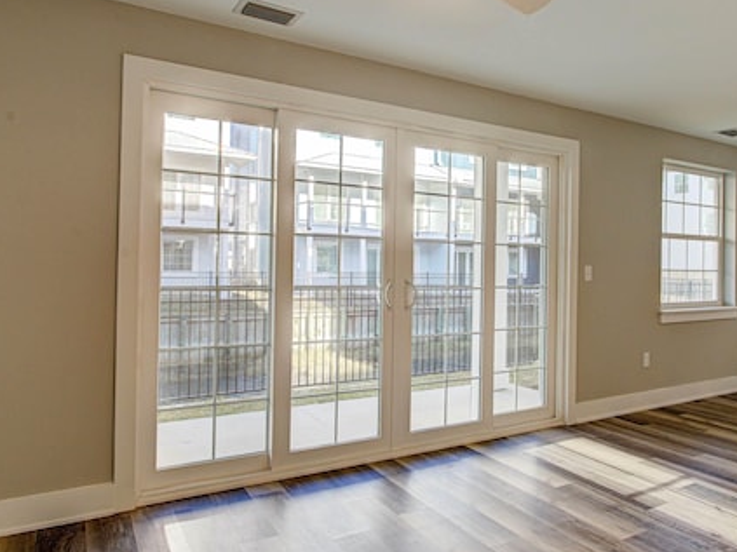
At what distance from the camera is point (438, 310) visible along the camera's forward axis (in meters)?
3.82

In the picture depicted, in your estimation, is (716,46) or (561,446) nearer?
(716,46)

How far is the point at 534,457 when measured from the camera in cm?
361

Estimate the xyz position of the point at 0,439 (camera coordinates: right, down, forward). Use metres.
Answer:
(-1.61, 0.72, 2.73)

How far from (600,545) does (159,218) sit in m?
2.60

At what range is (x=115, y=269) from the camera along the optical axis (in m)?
2.90

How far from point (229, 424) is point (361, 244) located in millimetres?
1262

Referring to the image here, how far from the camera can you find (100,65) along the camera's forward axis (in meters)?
2.86

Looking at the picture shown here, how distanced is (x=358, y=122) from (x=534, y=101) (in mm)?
1505

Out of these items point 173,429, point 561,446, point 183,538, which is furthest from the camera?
point 561,446

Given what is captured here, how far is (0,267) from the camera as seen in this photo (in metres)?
2.71

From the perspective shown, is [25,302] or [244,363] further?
[244,363]

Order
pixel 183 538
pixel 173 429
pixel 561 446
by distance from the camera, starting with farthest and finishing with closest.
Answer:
1. pixel 561 446
2. pixel 173 429
3. pixel 183 538

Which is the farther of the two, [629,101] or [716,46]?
[629,101]

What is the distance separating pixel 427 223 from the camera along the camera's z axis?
12.2 feet

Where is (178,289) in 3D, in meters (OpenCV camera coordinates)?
(-0.97, 0.07, 3.09)

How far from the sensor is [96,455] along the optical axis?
2.90 m

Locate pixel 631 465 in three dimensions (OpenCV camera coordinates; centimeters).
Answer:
(162, 117, 340)

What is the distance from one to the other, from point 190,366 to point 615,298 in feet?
10.9

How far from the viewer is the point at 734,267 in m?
5.41

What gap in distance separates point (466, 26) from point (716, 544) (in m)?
2.75

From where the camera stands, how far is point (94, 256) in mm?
2870

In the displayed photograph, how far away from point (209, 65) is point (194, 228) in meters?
0.86
